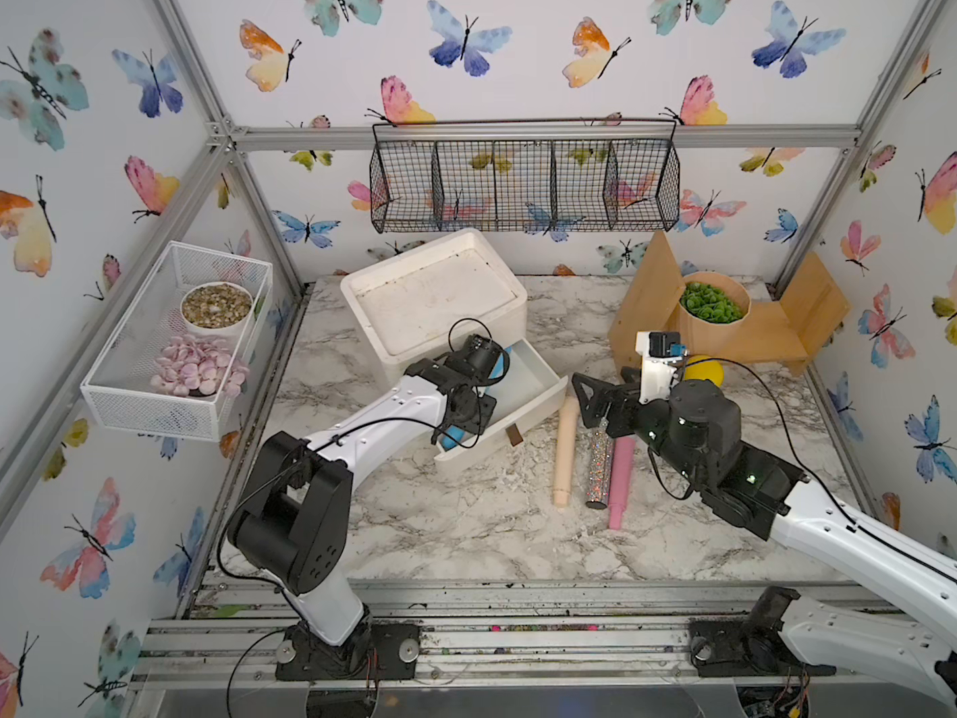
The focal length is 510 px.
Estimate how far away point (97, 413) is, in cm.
62.5
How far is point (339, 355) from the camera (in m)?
1.11
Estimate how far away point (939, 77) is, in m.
0.80
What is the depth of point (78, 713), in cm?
64.9
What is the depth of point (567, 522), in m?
0.88
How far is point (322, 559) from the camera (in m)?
0.47
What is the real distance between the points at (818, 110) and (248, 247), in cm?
115.2
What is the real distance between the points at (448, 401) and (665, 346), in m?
0.27
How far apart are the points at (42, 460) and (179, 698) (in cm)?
42.5
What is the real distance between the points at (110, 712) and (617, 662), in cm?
70.2
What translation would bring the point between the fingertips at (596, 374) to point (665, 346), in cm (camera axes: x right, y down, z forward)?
6.4, -4.2, -12.0
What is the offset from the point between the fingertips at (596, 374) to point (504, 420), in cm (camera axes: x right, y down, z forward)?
-13.4, 8.4, 10.4
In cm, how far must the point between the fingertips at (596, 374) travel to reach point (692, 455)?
19.5
